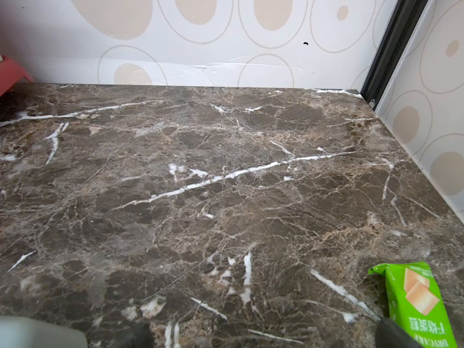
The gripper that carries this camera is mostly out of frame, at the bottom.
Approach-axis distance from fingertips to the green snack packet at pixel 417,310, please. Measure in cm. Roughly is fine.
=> 5 centimeters.
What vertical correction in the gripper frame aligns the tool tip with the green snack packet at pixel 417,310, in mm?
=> 44 millimeters down.
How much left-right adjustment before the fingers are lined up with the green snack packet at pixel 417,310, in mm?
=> 105 millimeters to the right.
